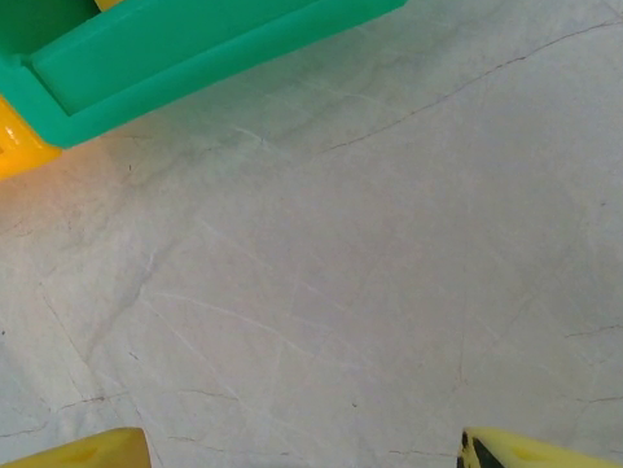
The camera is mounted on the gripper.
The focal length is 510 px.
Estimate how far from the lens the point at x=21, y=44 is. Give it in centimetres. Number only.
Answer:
15.1
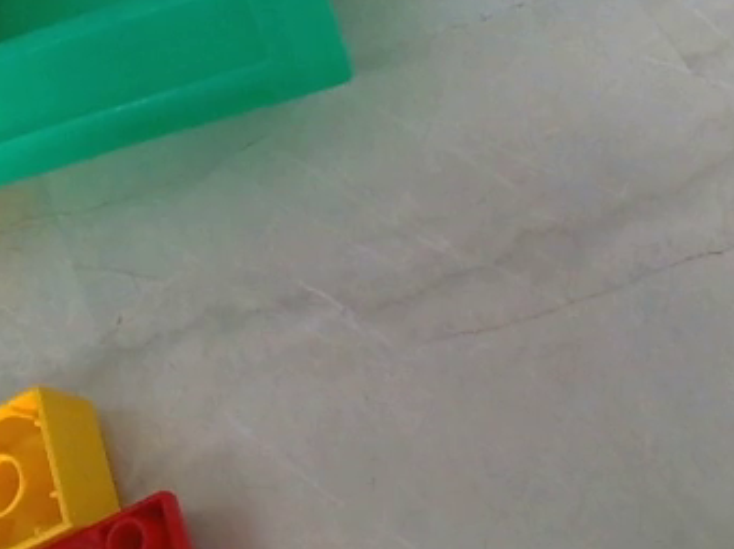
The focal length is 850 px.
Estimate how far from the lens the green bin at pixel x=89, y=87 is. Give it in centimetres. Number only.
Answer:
18.2
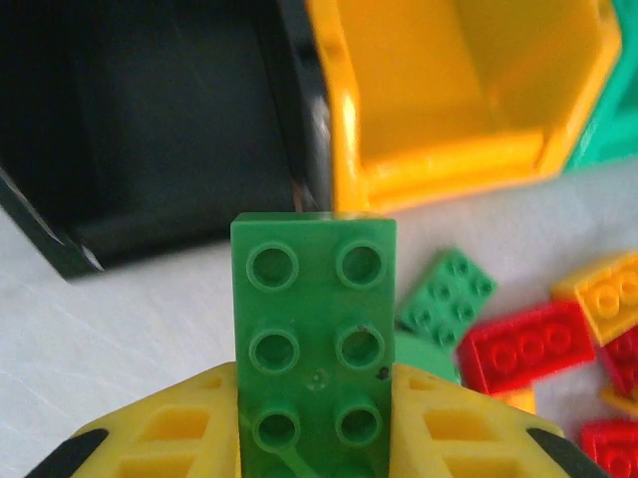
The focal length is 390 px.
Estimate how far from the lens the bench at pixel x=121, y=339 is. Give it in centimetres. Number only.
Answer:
19.6
